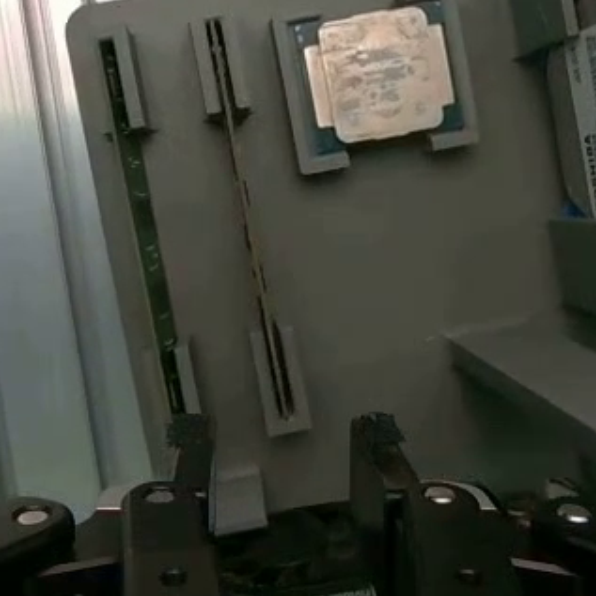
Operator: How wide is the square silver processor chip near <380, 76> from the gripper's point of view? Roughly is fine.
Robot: A grasp on the square silver processor chip near <380, 76> requires a jaw opening of about 0.05 metres.
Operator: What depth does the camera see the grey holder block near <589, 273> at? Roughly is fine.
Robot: From the viewpoint of this photo, the grey holder block near <589, 273> is 0.25 metres away.
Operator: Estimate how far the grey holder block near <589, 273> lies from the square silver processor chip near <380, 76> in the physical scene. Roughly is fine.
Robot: The distance of the square silver processor chip near <380, 76> from the grey holder block near <589, 273> is about 0.10 metres.
